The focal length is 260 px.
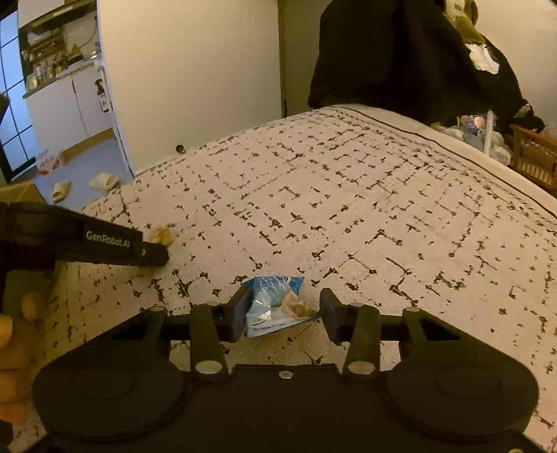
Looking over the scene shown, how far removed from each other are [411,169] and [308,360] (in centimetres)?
23.9

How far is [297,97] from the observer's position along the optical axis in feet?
4.249

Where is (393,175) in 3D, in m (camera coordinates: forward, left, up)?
(0.268, -0.120, 0.060)

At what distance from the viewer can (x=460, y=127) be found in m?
0.411

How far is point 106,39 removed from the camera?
0.656 m

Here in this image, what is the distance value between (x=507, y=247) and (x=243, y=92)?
135.4cm

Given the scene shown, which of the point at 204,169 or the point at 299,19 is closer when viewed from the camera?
the point at 204,169

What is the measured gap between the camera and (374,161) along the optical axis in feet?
0.951

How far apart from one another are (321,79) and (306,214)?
1.378 feet

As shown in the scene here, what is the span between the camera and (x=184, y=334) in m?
0.081

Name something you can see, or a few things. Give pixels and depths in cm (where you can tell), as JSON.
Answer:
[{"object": "bedspread", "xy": [348, 195], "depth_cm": 24.8}, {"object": "wooden crate", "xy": [536, 157]}, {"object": "blue snack packet", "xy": [277, 305], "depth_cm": 12.6}, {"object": "yellowish packet", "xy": [161, 235], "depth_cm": 22.3}]

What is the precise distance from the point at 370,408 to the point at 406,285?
146 millimetres

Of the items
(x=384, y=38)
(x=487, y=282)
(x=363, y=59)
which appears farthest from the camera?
(x=363, y=59)

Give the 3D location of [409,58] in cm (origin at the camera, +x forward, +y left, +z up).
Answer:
(32.7, -20.5, 28.3)

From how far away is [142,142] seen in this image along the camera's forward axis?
3.427 feet

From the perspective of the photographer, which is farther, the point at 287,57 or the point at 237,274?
the point at 287,57

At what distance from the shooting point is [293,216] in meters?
0.234

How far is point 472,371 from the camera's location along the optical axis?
0.044m
